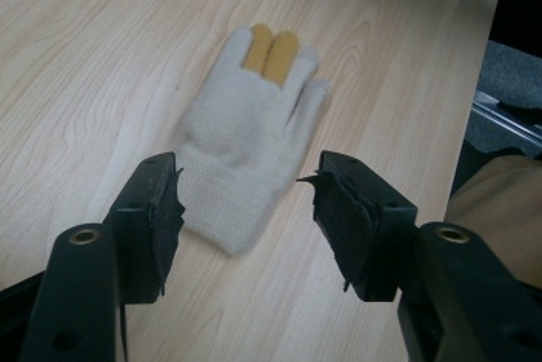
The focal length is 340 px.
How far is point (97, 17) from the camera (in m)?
0.286
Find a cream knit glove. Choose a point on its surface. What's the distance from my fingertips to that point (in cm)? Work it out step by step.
Where the fingertips would meet: pixel (254, 190), depth ≈ 11.2 cm
Cream knit glove: pixel (248, 122), depth ≈ 24.3 cm
Ahead = object depth − fingertip depth = 24.3 − 11.2 = 13.1 cm
Right of the fingertips ≈ 0.7 cm
Down from the fingertips ≈ -4.7 cm
Straight-line distance = √(ahead² + right² + down²) = √(13.1² + 0.7² + (-4.7)²) = 13.9 cm
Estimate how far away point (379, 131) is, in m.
0.279
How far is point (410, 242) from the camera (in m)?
0.078
